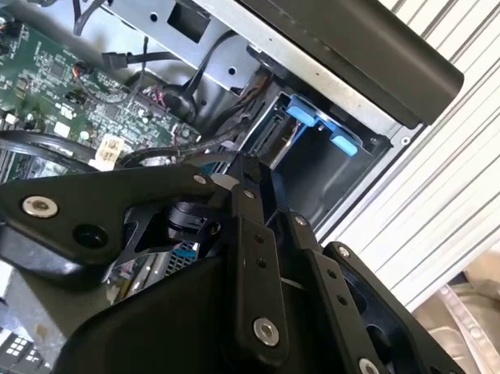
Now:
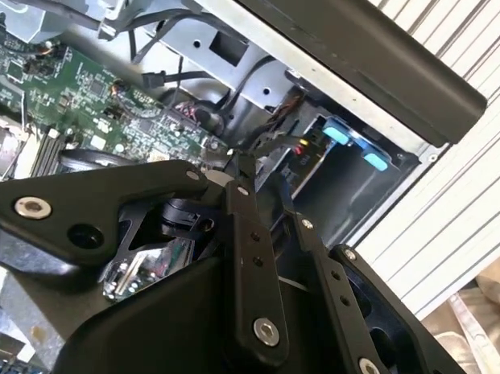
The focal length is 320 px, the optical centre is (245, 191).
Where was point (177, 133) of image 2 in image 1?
[145, 120]
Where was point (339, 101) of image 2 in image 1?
[302, 77]
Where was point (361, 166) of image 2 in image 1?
[334, 153]
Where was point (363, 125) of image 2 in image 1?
[329, 103]
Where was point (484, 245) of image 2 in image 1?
[469, 239]
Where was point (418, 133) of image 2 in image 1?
[389, 112]
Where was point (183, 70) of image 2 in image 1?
[148, 51]
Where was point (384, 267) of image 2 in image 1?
[367, 261]
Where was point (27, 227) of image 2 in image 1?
on the gripper
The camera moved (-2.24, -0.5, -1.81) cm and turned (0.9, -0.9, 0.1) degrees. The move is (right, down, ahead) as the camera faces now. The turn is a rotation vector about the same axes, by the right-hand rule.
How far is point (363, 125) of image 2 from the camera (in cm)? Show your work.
Same point in image 1: (329, 103)
Lens distortion: small
Without the rotation = (329, 103) rotated by (-0.9, 0.9, -0.1) degrees = (334, 108)
Disparity in x = 334 - 363 = -29 px
Pixels from centre = 334 - 245 = 89 px
Depth = (focal length × move right - pixels from centre × move ahead) / disparity = (320 × (-2.24) - 89 × (-1.81)) / (-29) = (-716.8 - (-161.09)) / (-29) = -555.71 / (-29) = 19.2 cm
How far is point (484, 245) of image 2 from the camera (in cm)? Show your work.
Same point in image 1: (469, 239)
Lens distortion: small
Without the rotation = (469, 239) rotated by (-0.9, 0.9, -0.1) degrees = (477, 244)
Disparity in x = 477 - 484 = -7 px, too small to triangulate
Depth ≈ 41.5 cm
